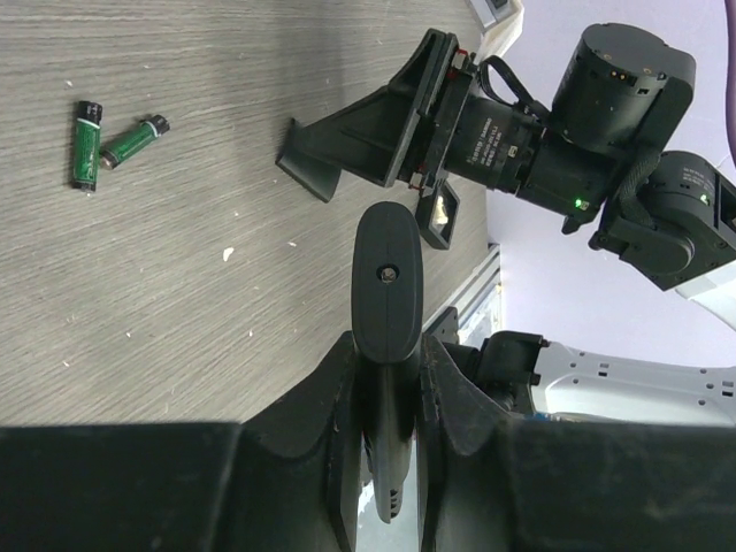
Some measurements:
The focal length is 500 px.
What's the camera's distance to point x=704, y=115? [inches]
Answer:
24.2 inches
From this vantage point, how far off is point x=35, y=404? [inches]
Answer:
9.7 inches
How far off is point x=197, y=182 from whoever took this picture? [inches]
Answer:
12.3 inches
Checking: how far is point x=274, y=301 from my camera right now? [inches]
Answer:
15.0 inches
